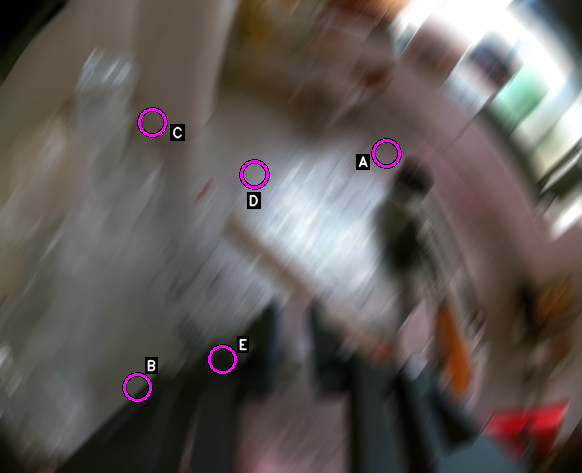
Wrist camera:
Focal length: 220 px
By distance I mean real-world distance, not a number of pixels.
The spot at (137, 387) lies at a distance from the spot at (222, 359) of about 7.2 cm.
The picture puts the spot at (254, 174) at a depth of 16.7 cm.
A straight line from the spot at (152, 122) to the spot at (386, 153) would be 26.7 cm long.
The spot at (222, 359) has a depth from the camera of 6.8 cm.
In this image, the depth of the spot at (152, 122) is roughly 13.7 cm.
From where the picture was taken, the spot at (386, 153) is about 25.3 cm away.
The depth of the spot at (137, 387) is 8.3 cm.
